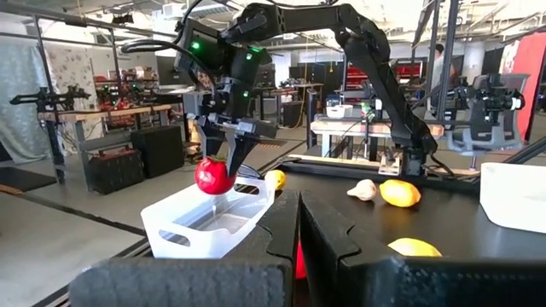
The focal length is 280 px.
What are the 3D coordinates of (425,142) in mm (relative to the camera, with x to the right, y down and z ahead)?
(361, -31, 659)

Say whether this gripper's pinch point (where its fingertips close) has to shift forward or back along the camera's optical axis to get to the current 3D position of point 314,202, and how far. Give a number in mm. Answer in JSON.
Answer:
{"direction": "back", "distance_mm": 19}

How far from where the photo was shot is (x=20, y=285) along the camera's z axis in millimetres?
1655

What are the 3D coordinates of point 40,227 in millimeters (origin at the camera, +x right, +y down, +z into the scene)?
(-2001, 612, 2334)

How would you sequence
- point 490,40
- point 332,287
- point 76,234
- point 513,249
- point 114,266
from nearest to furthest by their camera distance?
point 114,266 < point 332,287 < point 513,249 < point 76,234 < point 490,40

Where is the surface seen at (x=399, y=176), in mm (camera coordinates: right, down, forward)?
(321, 52, 708)

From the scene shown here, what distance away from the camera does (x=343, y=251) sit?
0.061m

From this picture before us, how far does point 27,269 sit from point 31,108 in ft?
9.702

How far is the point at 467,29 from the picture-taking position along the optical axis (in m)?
4.206

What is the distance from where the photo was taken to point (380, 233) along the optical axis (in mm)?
473

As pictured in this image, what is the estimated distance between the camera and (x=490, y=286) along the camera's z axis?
0.115 ft

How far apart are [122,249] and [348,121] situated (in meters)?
1.858

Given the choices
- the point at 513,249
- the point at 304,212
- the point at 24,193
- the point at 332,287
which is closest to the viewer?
the point at 332,287

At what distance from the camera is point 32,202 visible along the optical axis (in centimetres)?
286.6

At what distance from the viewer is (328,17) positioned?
1.657 feet

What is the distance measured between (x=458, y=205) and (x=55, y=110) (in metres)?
3.972

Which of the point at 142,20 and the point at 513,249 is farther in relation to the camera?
the point at 142,20

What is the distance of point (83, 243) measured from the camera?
81.97 inches

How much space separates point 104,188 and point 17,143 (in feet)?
6.360

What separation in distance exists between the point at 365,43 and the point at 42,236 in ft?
9.093

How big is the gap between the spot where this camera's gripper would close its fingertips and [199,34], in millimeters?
387

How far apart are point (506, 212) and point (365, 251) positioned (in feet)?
1.844

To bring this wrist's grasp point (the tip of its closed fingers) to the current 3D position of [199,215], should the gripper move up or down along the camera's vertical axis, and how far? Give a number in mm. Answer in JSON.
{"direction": "down", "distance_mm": 89}

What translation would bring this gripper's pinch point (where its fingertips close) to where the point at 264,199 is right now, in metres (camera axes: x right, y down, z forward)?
(-0.030, 0.061, 0.394)

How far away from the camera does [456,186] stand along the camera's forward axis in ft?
2.122

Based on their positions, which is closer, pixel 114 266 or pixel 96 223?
pixel 114 266
